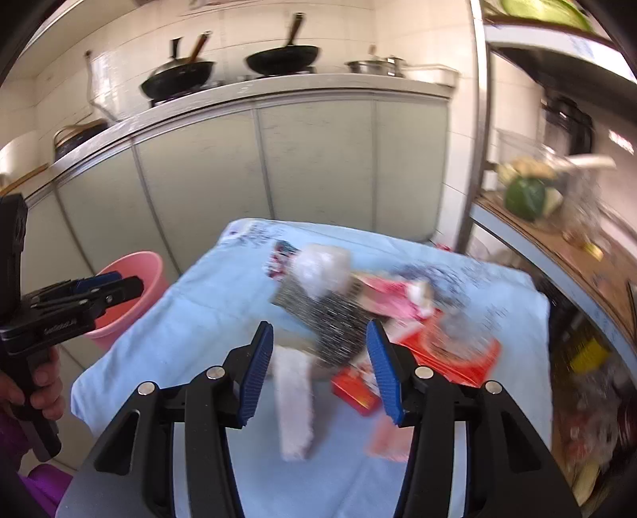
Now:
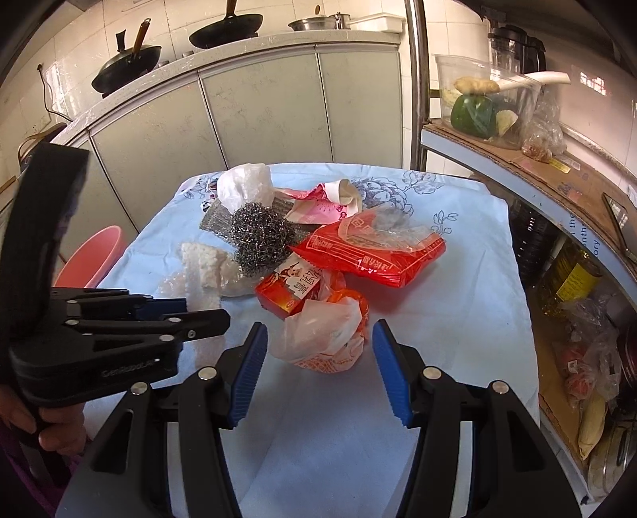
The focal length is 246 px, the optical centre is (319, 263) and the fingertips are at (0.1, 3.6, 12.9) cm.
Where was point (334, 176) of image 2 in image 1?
[399, 256]
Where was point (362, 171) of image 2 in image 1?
[424, 253]
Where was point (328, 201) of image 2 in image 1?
[403, 296]
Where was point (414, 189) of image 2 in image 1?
[472, 281]
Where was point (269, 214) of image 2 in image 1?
[350, 306]
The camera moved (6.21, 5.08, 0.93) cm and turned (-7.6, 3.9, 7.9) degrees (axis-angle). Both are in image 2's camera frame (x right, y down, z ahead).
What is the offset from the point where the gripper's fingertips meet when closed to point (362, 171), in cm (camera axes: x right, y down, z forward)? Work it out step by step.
In image 1: (424, 253)
Lens distortion: too large to triangulate
Estimated depth ≈ 32.4 cm
Right of the camera ≈ 6.0 cm
Down from the camera ≈ -12.8 cm
From the fingertips = (right, down, depth) − fingertips = (6.0, -12.8, 32.4) − (0.1, 3.6, 12.9) = (5.9, -16.4, 19.5) cm
Between the fingers? no
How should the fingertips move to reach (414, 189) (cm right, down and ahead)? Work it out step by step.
In image 1: (472, 281)
Lens distortion: too large to triangulate
Estimated depth ≈ 27.5 cm
Right of the camera ≈ 11.6 cm
Down from the camera ≈ -9.0 cm
From the fingertips = (right, down, depth) − fingertips = (11.6, -9.0, 27.5) − (0.1, 3.6, 12.9) = (11.5, -12.6, 14.6) cm
Between the fingers? no
